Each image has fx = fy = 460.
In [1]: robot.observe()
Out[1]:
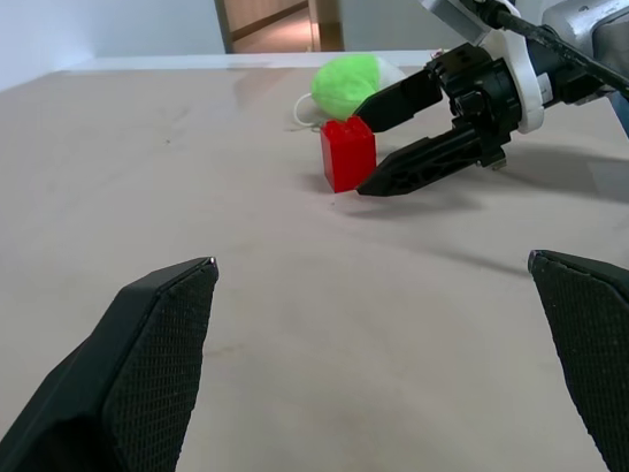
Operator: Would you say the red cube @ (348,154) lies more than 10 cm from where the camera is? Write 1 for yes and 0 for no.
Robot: 1
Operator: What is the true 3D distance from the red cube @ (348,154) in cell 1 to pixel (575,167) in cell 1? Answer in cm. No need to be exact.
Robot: 15 cm.
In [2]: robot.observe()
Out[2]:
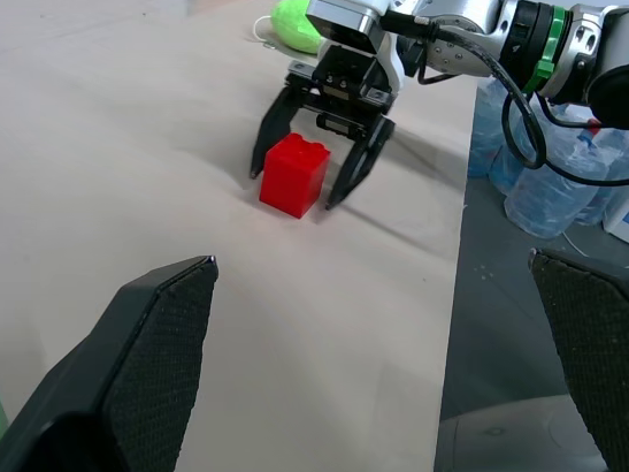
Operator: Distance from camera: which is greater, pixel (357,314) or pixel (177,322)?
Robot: Pixel (357,314).
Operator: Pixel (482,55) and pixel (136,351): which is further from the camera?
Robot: Pixel (482,55).
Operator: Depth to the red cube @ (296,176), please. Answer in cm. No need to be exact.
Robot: 28 cm.
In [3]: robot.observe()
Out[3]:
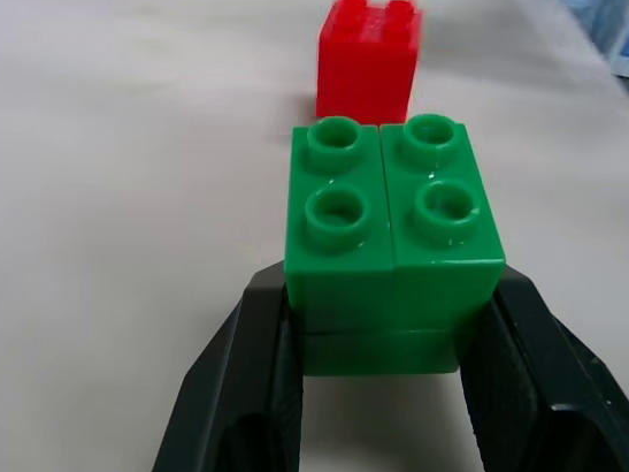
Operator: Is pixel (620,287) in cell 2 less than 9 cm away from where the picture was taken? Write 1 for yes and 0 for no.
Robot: 1
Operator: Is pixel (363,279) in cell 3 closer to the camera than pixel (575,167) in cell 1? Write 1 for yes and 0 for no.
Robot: 1
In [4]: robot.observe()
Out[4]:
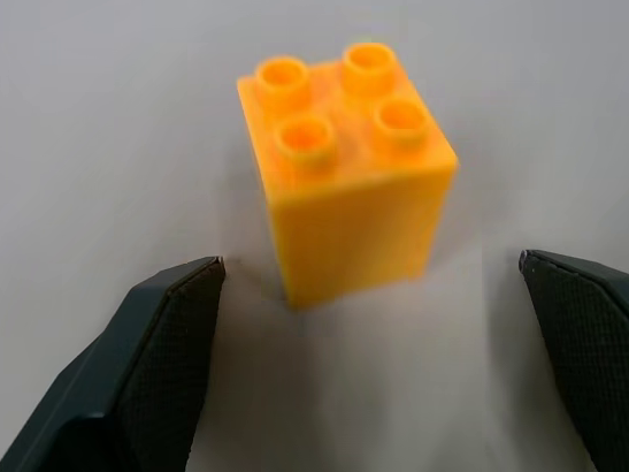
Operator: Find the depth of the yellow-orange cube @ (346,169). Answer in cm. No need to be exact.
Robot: 8 cm.
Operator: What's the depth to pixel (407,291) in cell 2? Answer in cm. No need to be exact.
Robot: 27 cm.
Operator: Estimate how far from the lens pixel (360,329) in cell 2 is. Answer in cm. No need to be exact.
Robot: 24 cm.
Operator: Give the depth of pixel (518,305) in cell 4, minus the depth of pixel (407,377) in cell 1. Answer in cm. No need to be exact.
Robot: -7 cm.
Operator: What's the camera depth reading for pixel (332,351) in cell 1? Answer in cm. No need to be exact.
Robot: 19 cm.
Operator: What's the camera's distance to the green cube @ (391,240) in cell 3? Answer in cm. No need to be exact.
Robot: 7 cm.
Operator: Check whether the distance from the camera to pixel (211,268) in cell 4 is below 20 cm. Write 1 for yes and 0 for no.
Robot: 1
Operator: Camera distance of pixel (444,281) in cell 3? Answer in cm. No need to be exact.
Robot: 7 cm.
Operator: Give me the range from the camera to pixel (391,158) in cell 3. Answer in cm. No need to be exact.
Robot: 8 cm.
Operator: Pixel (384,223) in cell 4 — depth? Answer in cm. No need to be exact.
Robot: 9 cm.
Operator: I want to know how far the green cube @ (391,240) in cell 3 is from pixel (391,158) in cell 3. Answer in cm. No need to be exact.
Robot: 2 cm.
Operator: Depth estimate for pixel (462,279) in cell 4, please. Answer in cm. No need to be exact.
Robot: 11 cm.
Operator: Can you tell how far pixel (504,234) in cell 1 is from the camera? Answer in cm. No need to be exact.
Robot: 24 cm.
